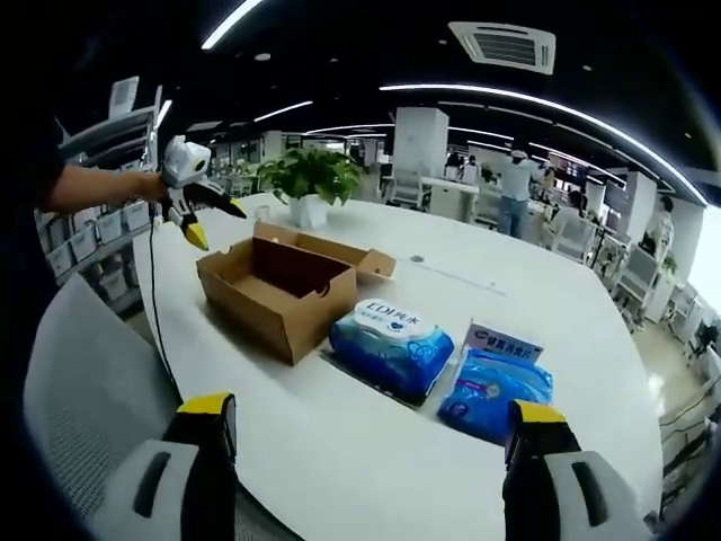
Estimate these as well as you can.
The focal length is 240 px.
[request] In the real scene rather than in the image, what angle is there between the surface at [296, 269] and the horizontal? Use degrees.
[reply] 84 deg
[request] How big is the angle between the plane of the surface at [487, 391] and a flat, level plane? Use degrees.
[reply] 40 deg
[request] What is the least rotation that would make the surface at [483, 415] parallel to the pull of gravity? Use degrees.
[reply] 25 deg
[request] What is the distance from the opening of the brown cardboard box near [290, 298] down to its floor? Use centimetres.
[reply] 8.5 centimetres
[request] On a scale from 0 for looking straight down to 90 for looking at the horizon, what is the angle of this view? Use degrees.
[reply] 63 deg
